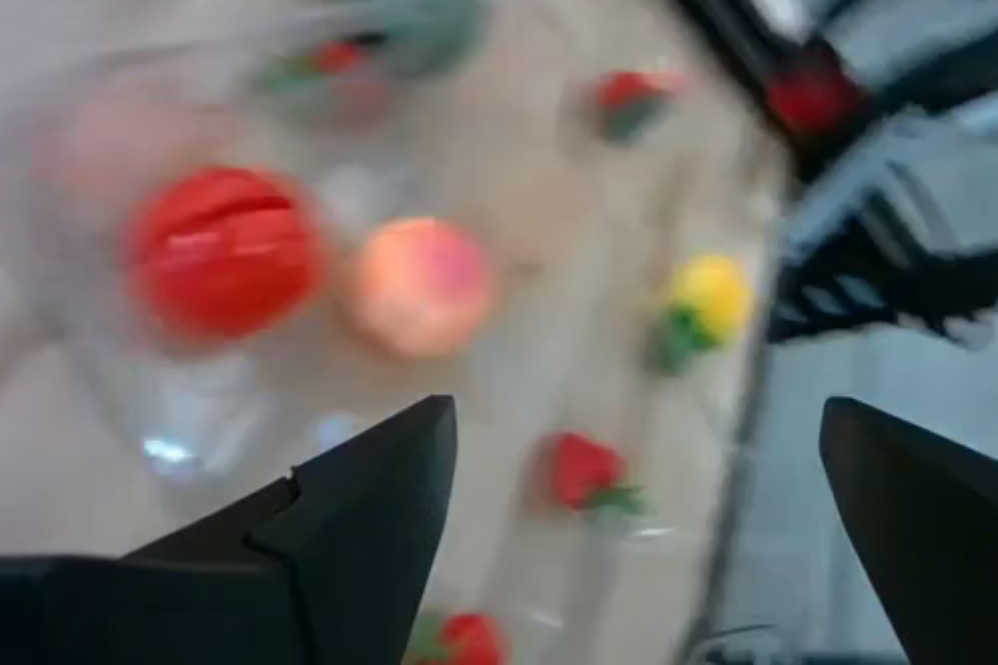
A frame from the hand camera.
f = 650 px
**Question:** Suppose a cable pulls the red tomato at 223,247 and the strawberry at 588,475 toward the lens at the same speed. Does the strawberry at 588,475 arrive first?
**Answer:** no

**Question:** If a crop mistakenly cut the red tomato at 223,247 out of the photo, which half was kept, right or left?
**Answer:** right

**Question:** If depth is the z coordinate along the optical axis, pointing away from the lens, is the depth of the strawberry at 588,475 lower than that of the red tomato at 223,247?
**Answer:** no

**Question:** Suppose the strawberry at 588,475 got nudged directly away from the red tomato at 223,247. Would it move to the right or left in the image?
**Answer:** right

